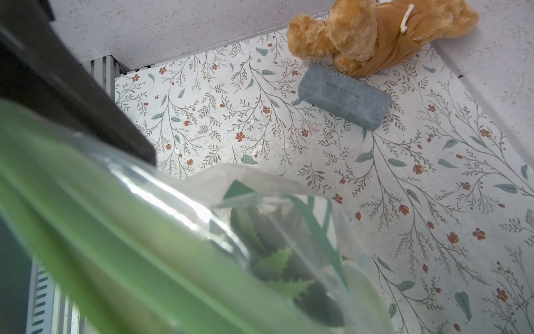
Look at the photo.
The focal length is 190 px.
longest side of the grey block at <343, 100>: 0.164 m
the grey block at <343, 100> camera range: 0.344 m
